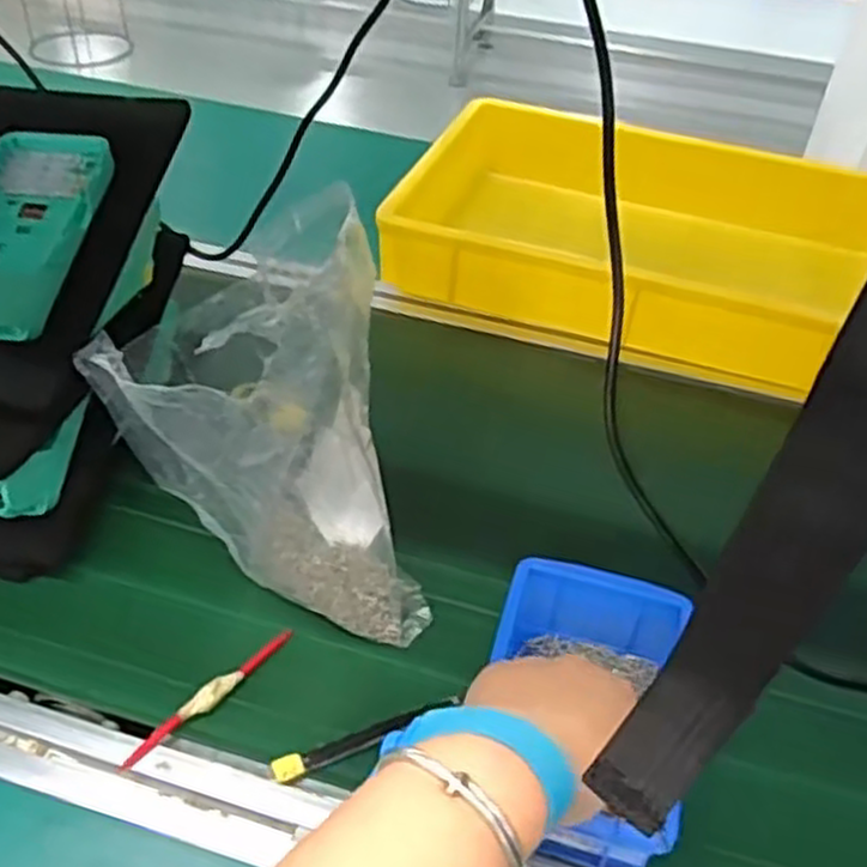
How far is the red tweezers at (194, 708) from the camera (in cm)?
47.2
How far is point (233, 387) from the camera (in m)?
0.430
